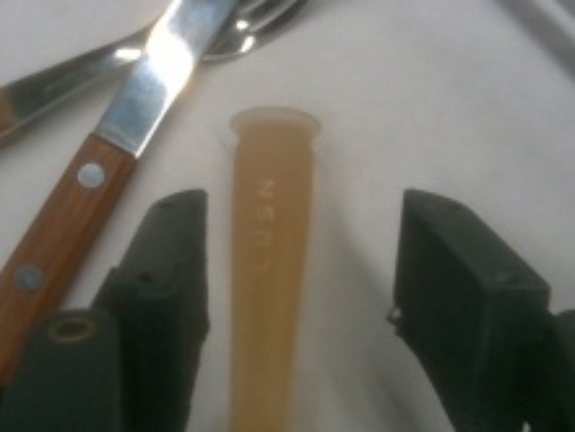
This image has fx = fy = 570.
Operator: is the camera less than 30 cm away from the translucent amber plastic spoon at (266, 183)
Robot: Yes
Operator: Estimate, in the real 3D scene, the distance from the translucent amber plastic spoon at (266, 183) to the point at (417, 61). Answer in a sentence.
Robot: The distance separating the translucent amber plastic spoon at (266, 183) and the point at (417, 61) is roughly 5.4 cm.
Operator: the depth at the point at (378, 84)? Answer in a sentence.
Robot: The distance from the camera to the point at (378, 84) is 14.3 cm.
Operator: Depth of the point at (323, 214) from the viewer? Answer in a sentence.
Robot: The distance from the camera to the point at (323, 214) is 13.5 cm.
